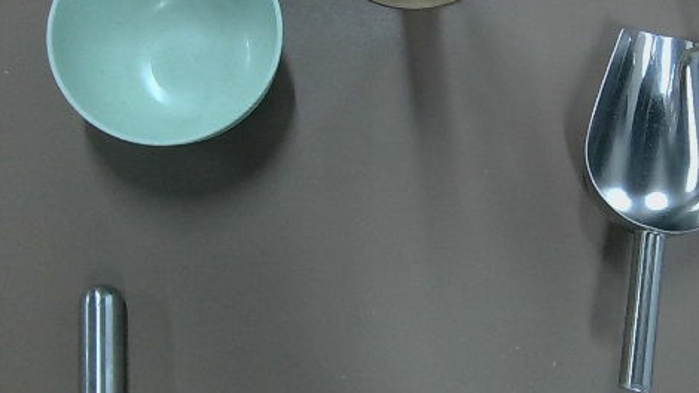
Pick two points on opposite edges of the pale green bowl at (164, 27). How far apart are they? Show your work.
Physical span: about 13.3 cm
Opposite edges: (48, 34), (281, 34)
Span in the image = 281 - 48 = 233 px
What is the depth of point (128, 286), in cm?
43.6
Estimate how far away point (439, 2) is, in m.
0.47
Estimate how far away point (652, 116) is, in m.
0.45
